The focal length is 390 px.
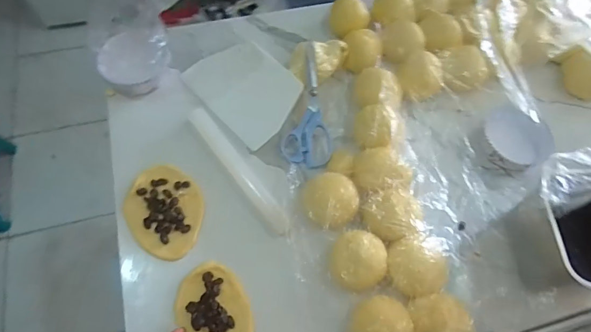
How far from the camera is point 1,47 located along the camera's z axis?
1571 millimetres

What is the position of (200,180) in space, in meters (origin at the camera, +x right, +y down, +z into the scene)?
(-0.127, 0.021, 0.530)

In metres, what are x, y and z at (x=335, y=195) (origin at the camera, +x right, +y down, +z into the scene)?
(0.051, 0.038, 0.485)

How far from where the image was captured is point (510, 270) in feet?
1.59

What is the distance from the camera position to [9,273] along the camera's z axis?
52.48 inches

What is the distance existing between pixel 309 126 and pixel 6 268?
1.31 meters

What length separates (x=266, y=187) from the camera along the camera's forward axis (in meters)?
0.52

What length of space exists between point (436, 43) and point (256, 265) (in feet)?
1.53

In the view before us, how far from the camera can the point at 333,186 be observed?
1.620 feet

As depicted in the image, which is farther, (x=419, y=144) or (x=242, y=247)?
(x=419, y=144)

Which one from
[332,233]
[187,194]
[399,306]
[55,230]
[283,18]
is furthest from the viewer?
[55,230]

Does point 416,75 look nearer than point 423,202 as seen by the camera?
No

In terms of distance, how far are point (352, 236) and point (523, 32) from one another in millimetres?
417

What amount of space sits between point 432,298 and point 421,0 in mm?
472

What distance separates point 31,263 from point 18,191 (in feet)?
0.85

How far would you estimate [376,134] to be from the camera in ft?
1.73

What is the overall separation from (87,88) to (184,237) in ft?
4.13

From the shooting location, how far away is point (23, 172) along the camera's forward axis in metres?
1.35

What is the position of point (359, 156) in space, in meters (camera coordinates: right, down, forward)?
(0.090, -0.012, 0.527)

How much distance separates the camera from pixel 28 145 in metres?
1.37

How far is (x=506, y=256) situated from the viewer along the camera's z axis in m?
0.49

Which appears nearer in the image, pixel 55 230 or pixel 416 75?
pixel 416 75

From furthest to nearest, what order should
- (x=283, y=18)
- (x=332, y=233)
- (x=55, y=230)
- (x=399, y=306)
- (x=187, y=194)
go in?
(x=55, y=230)
(x=283, y=18)
(x=187, y=194)
(x=332, y=233)
(x=399, y=306)
